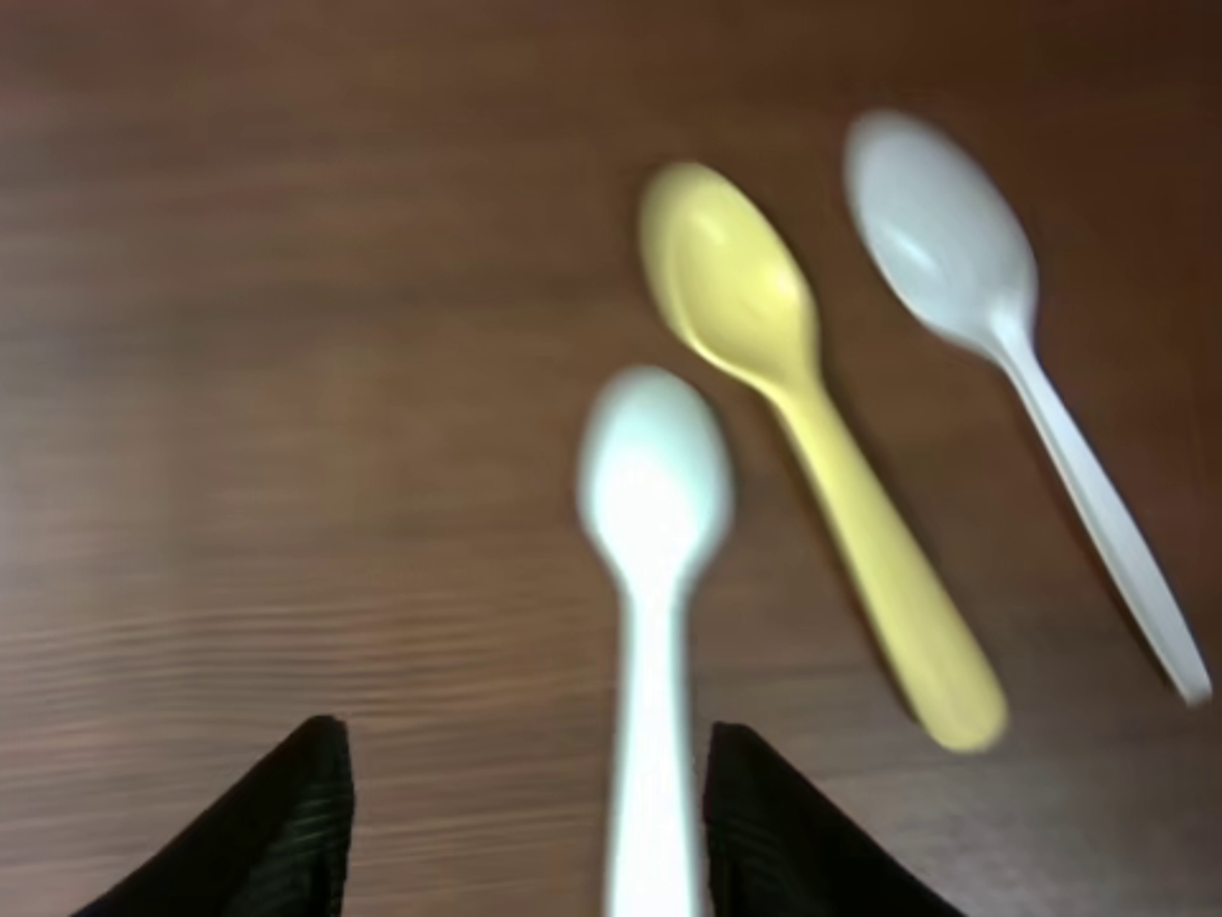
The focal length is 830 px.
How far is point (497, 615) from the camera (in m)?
0.211
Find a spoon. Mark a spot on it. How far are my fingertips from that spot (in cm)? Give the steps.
Where the fingertips would meet: at (525, 759), depth ~ 9.5 cm
Spoon: at (724, 276), depth ~ 20.9 cm
Forward = object depth - fingertip depth = 20.9 - 9.5 = 11.4 cm
Right of the fingertips ~ 5.0 cm
Down from the fingertips ~ -8.0 cm
Total distance = sqrt(forward**2 + right**2 + down**2) = sqrt(11.4**2 + 5.0**2 + (-8.0)**2) = 14.8 cm
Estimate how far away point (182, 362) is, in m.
0.208
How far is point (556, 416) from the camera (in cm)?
21.0
